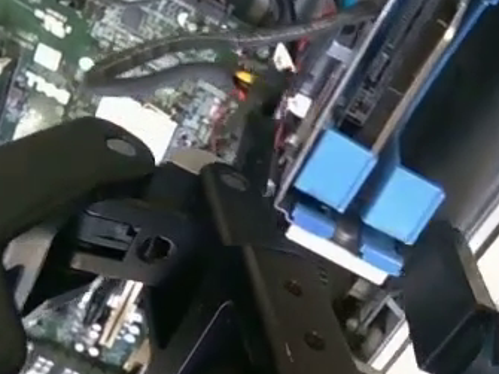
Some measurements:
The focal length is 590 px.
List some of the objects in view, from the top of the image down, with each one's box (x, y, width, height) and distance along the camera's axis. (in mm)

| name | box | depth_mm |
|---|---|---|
| black cable | [82, 0, 296, 94] | 176 |
| green circuit board | [27, 288, 120, 80] | 422 |

